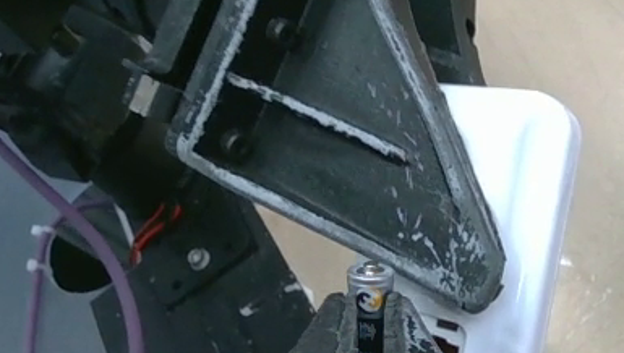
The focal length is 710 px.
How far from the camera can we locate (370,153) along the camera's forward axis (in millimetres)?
160

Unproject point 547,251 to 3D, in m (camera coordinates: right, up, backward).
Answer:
(0.051, -0.016, -0.149)

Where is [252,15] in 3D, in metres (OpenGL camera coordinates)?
(-0.014, 0.038, -0.168)

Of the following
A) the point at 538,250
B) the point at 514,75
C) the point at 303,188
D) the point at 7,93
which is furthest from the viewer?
the point at 514,75

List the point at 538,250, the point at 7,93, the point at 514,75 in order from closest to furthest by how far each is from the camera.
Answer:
the point at 538,250 < the point at 7,93 < the point at 514,75

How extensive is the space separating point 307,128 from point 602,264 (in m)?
0.224

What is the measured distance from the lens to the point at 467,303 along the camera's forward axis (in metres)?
0.143

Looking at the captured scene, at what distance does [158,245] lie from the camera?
18.32 inches

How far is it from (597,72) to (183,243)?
0.273m

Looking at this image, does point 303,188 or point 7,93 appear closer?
point 303,188

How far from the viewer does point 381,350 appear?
106 millimetres

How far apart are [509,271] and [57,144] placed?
0.310 meters

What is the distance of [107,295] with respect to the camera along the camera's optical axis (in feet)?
1.549

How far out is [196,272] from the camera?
1.448 feet

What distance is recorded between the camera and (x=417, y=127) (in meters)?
0.155

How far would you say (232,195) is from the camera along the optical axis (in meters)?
0.464

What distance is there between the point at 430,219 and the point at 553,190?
0.028 metres

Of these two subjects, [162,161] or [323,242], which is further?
[162,161]

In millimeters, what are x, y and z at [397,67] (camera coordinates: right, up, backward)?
(20, 25, -160)

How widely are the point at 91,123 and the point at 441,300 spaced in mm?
280

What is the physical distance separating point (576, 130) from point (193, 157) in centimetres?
8.9

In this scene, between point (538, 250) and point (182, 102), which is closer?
point (538, 250)

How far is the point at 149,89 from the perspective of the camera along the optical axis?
172 mm
